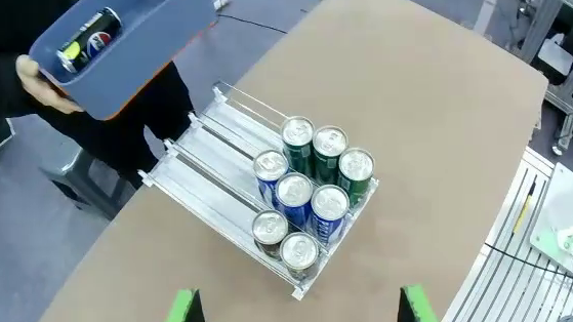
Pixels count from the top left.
spatial distance the dark cylindrical can at (356, 161) to the blue can at (294, 188) - 10 cm
width (the blue can at (294, 188)) - 4 cm
the dark cylindrical can at (356, 161) span across - 5 cm
